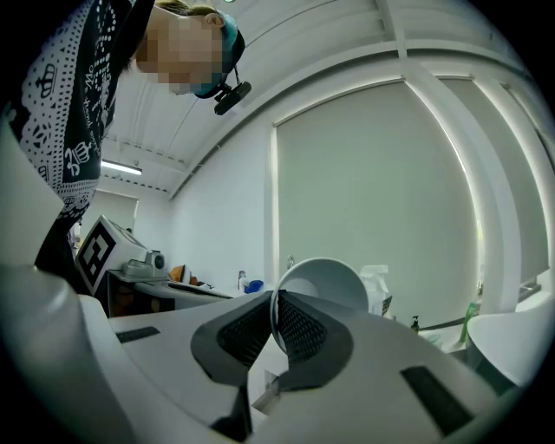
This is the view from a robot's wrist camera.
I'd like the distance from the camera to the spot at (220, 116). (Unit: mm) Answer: Estimated at 1466 mm.
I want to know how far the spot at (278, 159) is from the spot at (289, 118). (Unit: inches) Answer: Straight line: 23.1 in.
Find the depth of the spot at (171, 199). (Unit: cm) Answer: The spot at (171, 199) sits about 334.2 cm away.
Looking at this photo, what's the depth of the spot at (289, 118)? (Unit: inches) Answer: The camera is 50.4 in from the spot at (289, 118).
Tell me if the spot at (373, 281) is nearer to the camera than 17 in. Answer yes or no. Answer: yes
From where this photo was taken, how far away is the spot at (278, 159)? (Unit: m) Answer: It's 1.275 m away.
